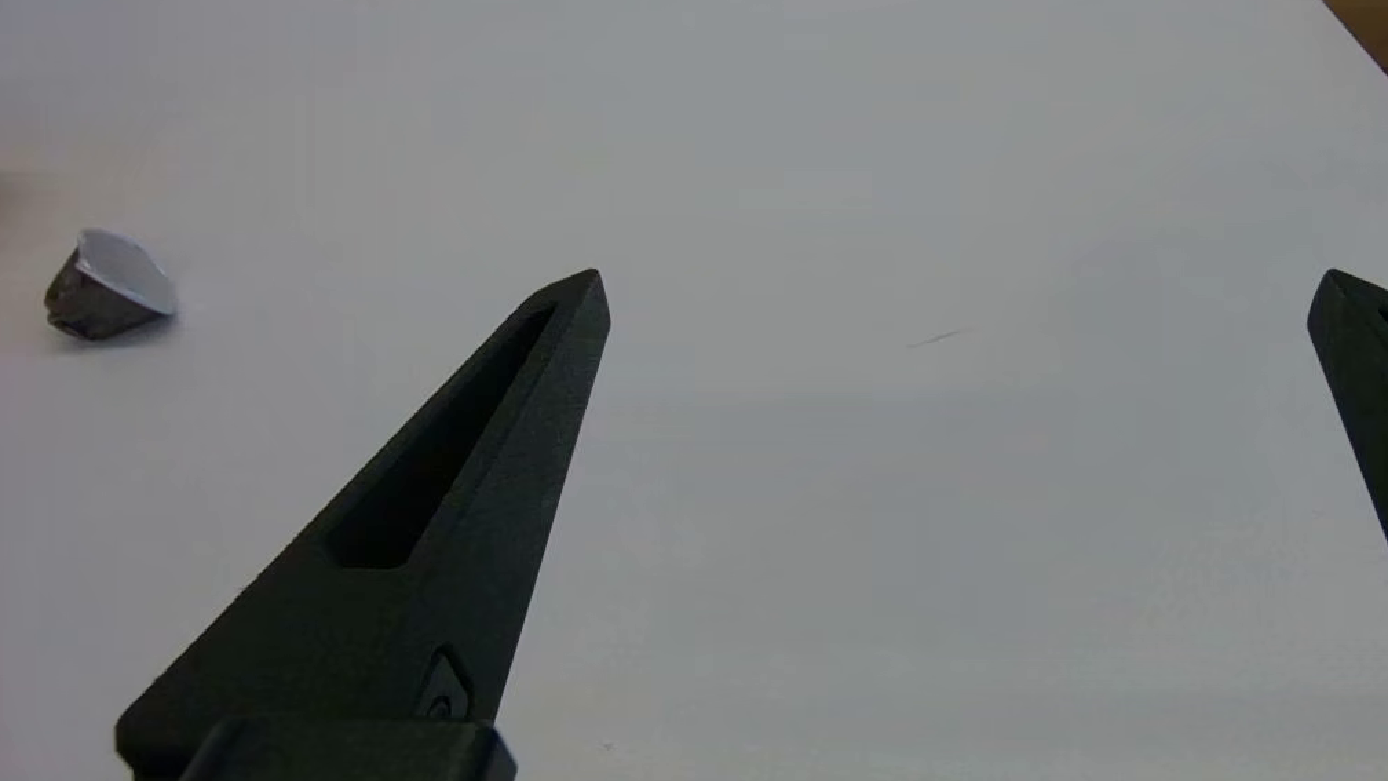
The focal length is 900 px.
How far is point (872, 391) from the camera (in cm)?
32.7
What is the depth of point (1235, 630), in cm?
26.3
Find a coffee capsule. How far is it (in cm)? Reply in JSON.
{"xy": [105, 285], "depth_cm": 33.9}
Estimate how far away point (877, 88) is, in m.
0.462
